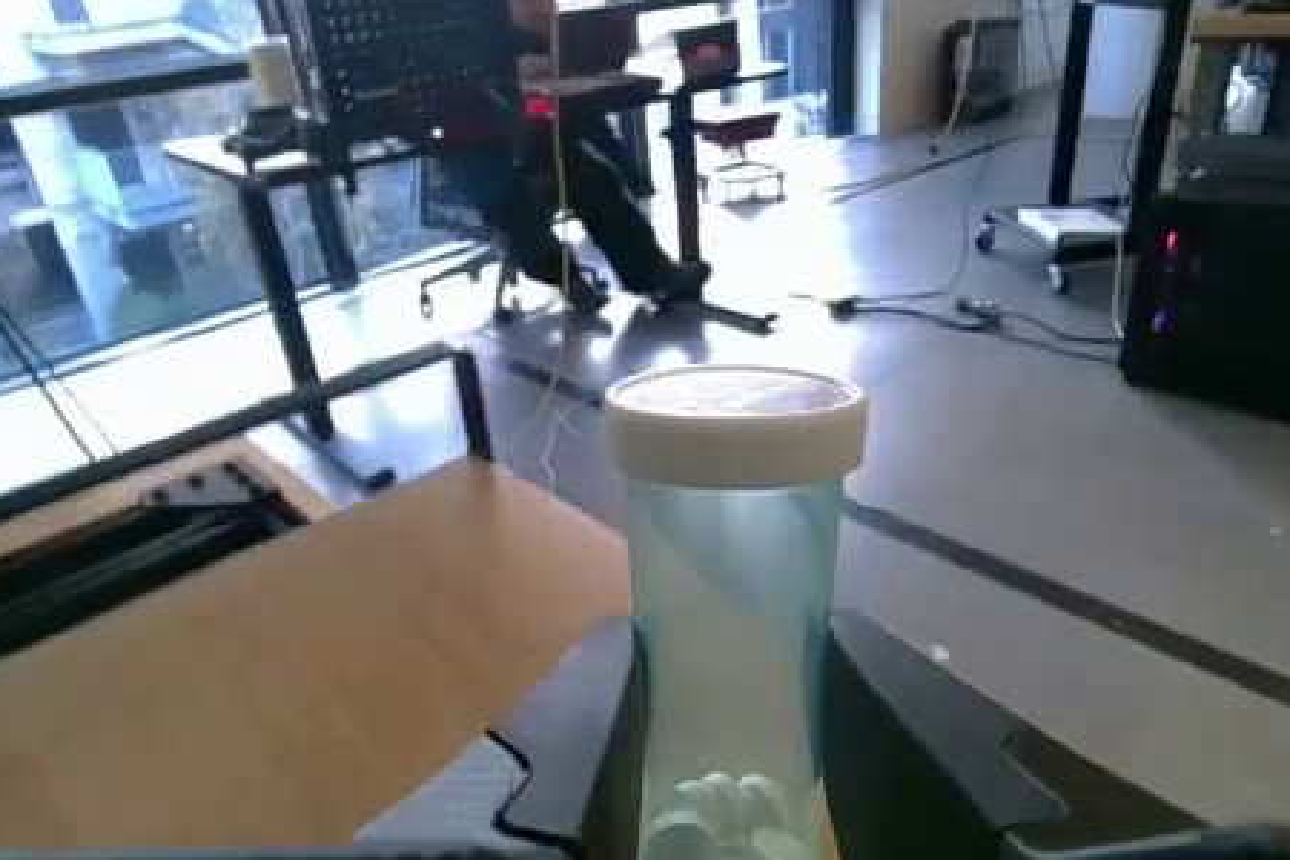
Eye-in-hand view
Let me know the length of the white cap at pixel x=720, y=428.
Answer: 0.023 meters
